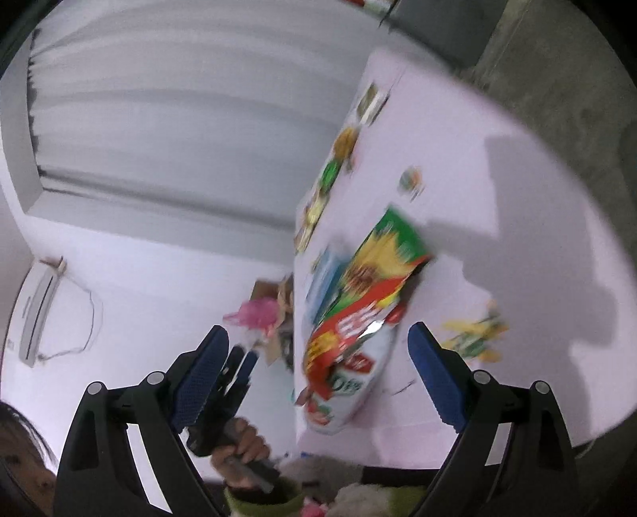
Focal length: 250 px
> Is pixel (153, 175) in excess of 2.2 m from the lens? Reply YES or NO.
NO
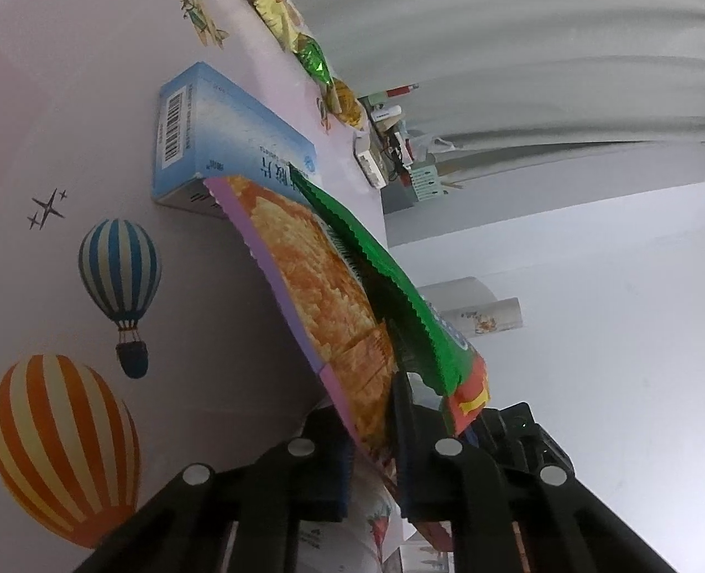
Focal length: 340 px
> Is pixel (84, 260) in excess of 0.04 m from the lens? Reply YES or NO.
YES
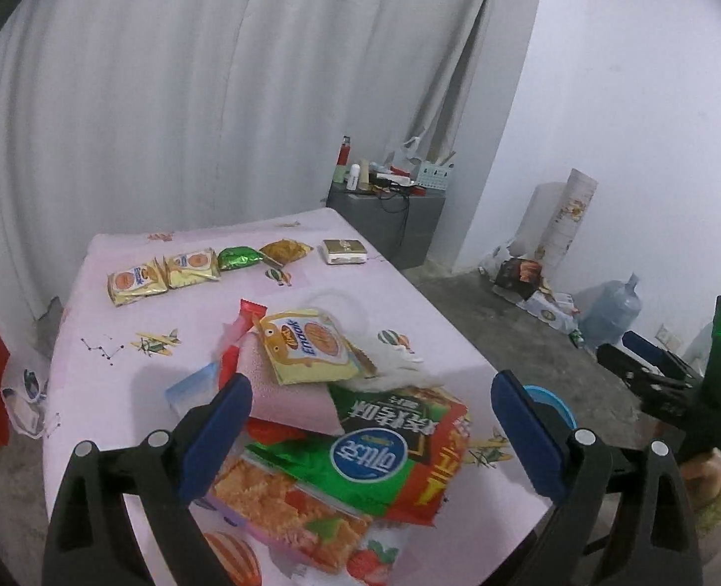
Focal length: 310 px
> Is pixel (493, 112) in excess of 2 m from the lens? Reply YES or NO.
NO
